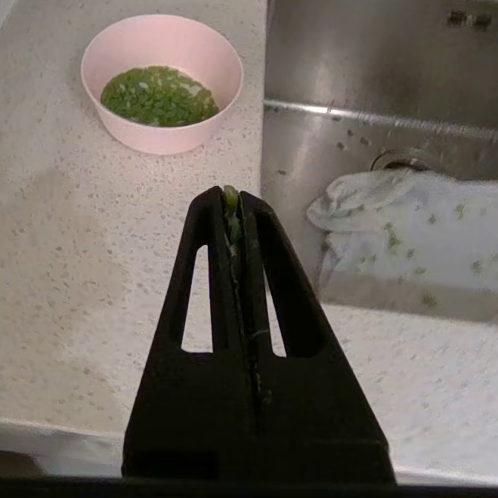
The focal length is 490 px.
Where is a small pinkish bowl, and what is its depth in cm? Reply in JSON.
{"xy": [162, 142], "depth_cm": 33.5}
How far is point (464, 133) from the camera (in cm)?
64.3
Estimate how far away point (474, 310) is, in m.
0.523
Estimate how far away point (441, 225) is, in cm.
56.7
